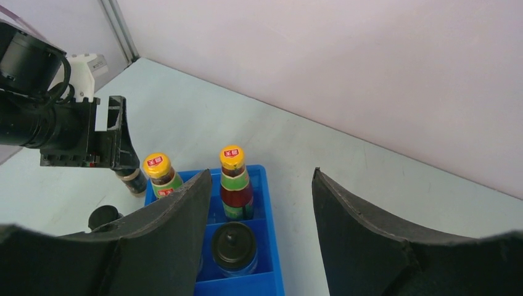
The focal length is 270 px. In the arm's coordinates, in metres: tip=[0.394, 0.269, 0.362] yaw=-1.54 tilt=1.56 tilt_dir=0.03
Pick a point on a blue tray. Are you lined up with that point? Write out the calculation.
Blue tray: at (262, 283)
Going straight down, the gripper lands at: (261, 292)
Offset right in the image ~ 0.001 m
Offset up in the image ~ 0.008 m
Image right, in the arm's axes = (cos(yaw), sin(yaw)) = (cos(-1.54), sin(-1.54)) = (0.031, -1.000)
Image up, in the arm's axes = (-sin(yaw), cos(yaw)) = (1.000, 0.031)
Move = offset right * image right + offset up * image up = 0.001 * (0.031, -1.000) + 0.008 * (1.000, 0.031) = (0.008, -0.001) m
Target = tip + move = (0.394, 0.269) + (0.008, -0.001) = (0.402, 0.268) m
Length of the move = sqrt(0.008**2 + (-0.001)**2) = 0.008 m
Lined up (within 0.02 m)? 0.008 < 0.02, so yes
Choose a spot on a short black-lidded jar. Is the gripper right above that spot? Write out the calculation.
Short black-lidded jar: at (233, 243)
Going straight down, the gripper lands at: (261, 292)
Offset right in the image ~ -0.037 m
Offset up in the image ~ 0.039 m
Image right, in the arm's axes = (cos(yaw), sin(yaw)) = (cos(-1.54), sin(-1.54)) = (0.031, -1.000)
Image up, in the arm's axes = (-sin(yaw), cos(yaw)) = (1.000, 0.031)
Move = offset right * image right + offset up * image up = -0.037 * (0.031, -1.000) + 0.039 * (1.000, 0.031) = (0.038, 0.038) m
Target = tip + move = (0.394, 0.269) + (0.038, 0.038) = (0.432, 0.307) m
Length of the move = sqrt(0.038**2 + 0.038**2) = 0.054 m
Lined up (within 0.02 m)? 0.054 >= 0.02, so no
